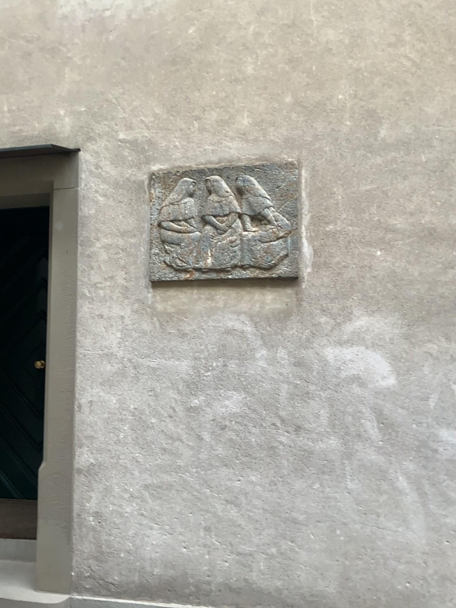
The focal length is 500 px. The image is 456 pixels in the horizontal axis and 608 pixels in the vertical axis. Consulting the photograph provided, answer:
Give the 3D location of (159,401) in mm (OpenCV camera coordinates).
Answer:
(-347, 532, 2580)

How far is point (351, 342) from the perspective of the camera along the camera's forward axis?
2.41 metres

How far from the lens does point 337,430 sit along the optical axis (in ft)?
7.84

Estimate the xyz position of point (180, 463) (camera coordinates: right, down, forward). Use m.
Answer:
(-0.23, 0.83, 2.53)

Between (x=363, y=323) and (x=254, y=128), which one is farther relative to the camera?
(x=254, y=128)

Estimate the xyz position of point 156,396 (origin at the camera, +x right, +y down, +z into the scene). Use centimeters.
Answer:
(-36, 51, 258)

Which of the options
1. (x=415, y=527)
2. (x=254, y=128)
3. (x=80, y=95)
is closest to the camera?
(x=415, y=527)

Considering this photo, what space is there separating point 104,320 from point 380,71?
74.3 inches

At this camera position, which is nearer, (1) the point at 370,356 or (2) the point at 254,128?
(1) the point at 370,356

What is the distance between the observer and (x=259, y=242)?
8.24 feet

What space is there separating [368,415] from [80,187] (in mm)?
1909

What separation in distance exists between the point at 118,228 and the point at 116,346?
2.08ft

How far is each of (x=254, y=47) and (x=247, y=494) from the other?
2275 millimetres

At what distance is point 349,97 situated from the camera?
2.52 meters

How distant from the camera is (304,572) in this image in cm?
236

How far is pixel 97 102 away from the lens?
2.81 m

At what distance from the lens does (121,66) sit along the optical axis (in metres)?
2.80

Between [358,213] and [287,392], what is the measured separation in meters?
0.94

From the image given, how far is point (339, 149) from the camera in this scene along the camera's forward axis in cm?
251

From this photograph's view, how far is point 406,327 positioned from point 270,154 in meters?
1.09

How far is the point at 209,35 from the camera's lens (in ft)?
8.86

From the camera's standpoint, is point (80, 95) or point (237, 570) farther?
point (80, 95)

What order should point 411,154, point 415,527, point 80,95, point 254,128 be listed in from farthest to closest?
point 80,95
point 254,128
point 411,154
point 415,527
